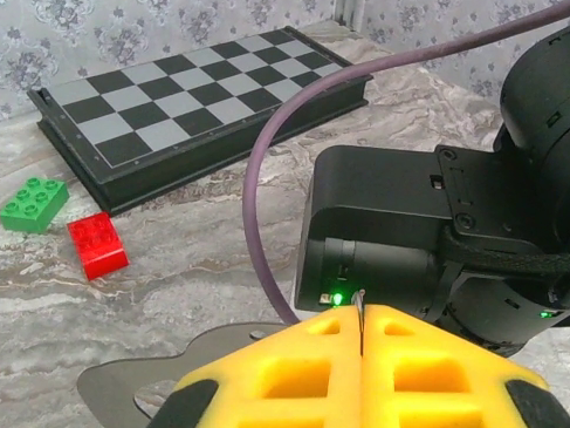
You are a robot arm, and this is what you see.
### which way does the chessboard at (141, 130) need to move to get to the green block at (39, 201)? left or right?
left

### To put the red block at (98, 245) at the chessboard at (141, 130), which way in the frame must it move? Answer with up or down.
up

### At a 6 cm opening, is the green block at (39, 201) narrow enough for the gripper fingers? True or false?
True.

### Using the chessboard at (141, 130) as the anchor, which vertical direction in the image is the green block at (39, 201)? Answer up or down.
down

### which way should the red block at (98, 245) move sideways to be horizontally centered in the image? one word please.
right

